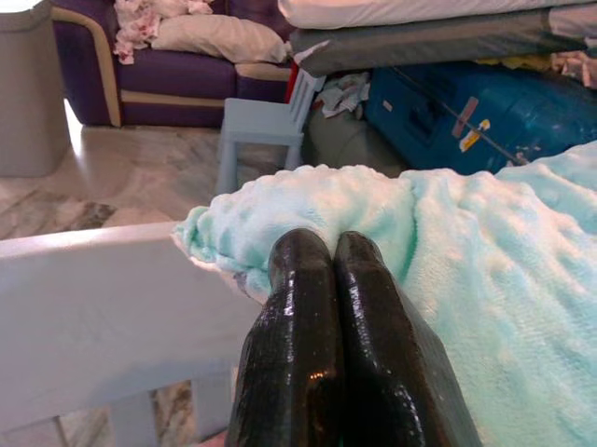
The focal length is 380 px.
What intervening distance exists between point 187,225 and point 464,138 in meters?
0.764

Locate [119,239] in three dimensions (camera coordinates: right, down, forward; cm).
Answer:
(-16.0, 1.3, 33.1)

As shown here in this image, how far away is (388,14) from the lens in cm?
72.7

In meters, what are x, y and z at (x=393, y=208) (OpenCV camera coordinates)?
(0.030, -0.005, 0.125)

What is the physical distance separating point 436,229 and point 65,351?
37.4 cm

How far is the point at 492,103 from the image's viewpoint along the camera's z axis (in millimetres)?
723

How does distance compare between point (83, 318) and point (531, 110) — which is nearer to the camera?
point (83, 318)

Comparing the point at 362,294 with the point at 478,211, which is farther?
the point at 478,211

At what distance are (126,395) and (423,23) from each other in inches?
31.27

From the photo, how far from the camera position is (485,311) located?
0.337 feet

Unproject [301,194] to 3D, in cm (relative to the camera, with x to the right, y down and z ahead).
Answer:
(0.0, -0.9, 11.8)

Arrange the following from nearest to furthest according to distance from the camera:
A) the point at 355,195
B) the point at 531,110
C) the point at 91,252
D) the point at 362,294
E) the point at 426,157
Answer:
the point at 362,294
the point at 355,195
the point at 91,252
the point at 531,110
the point at 426,157

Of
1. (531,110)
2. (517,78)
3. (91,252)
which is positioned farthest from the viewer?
(517,78)

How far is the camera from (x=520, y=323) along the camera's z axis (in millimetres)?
100

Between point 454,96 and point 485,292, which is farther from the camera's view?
point 454,96

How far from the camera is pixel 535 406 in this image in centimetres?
8.9

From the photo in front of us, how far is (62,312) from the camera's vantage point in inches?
13.20

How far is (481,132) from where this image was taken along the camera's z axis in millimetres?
744

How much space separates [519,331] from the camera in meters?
0.099

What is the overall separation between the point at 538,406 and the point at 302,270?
67 mm

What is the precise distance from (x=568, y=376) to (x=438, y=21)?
2.619 ft

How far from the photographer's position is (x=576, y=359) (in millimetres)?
94
